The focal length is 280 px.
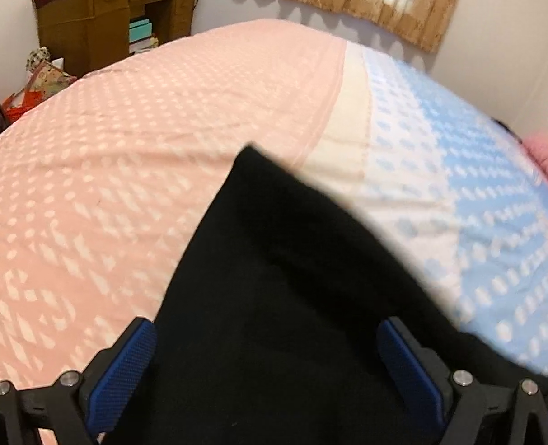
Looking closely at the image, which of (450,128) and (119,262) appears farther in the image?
(450,128)

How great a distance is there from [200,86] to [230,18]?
201.1cm

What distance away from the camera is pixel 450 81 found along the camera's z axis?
1625 mm

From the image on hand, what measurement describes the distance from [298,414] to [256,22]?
117.6 cm

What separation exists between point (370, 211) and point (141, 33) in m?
1.927

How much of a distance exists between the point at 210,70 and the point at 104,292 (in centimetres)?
40.6

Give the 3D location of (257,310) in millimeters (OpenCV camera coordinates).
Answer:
(-10, 55, 166)

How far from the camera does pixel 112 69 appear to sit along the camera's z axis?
1.225 feet

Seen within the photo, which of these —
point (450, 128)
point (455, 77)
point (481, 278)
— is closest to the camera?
point (481, 278)

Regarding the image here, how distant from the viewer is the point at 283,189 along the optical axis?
19.1cm

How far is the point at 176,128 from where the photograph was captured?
0.278 meters

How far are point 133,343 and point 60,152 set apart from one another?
0.790ft

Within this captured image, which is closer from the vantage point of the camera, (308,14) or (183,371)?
(183,371)

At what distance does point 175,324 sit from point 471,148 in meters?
0.737

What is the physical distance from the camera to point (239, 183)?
205mm

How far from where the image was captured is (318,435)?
0.122 metres

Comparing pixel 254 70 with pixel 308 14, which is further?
pixel 308 14

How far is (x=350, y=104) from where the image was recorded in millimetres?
465

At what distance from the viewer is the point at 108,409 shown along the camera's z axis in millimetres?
57

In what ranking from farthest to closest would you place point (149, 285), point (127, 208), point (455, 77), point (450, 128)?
1. point (455, 77)
2. point (450, 128)
3. point (127, 208)
4. point (149, 285)

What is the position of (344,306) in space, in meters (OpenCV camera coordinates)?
(0.047, 0.056, 0.174)

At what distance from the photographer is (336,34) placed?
1697 mm

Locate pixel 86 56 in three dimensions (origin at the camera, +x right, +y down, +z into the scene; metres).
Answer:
(-0.997, -0.931, 1.045)
